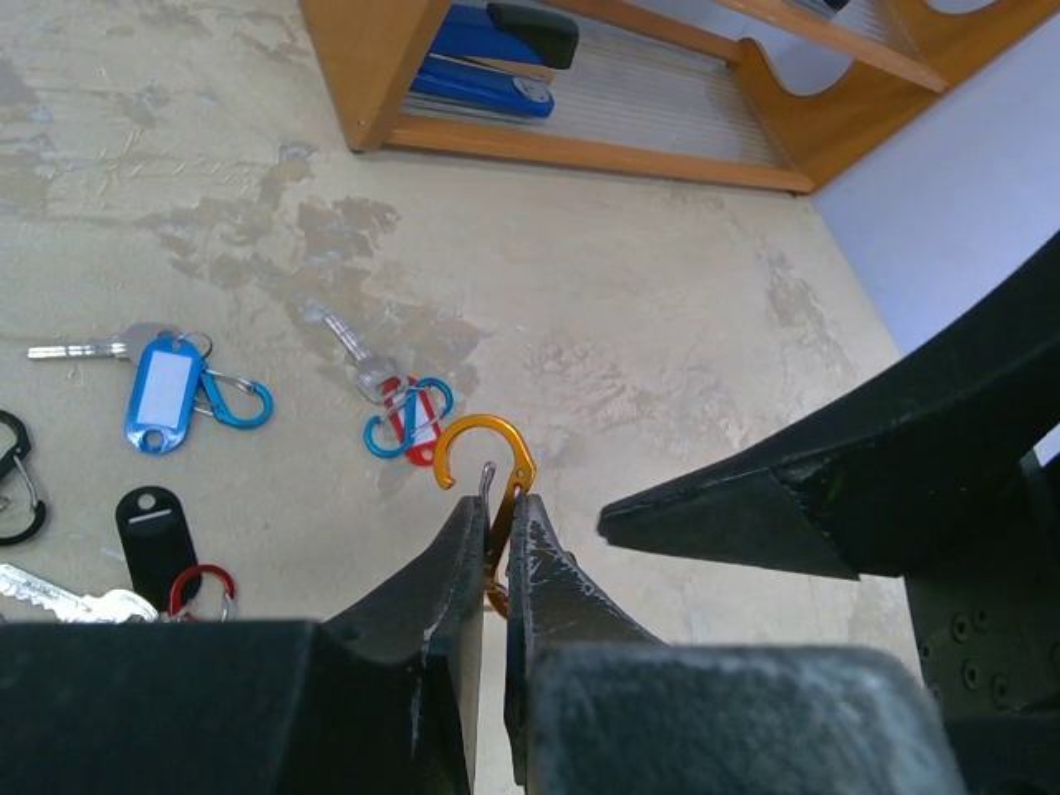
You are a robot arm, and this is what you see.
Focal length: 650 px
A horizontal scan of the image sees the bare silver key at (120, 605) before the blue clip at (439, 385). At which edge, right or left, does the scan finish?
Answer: right
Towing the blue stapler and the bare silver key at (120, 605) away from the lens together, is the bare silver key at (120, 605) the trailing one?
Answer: yes
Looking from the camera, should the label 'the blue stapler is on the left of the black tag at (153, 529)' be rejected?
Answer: yes
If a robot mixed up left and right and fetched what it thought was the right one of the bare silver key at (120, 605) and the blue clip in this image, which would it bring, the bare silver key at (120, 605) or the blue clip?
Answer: the bare silver key
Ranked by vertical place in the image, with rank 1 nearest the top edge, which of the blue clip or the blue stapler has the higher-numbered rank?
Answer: the blue clip
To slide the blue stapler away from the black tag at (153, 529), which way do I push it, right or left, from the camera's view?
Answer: right
